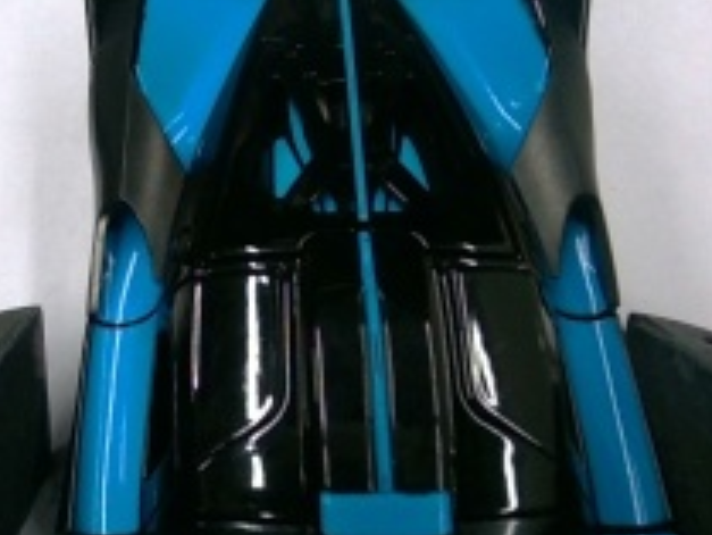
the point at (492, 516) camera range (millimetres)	66
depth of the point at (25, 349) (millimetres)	76
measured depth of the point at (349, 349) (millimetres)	69
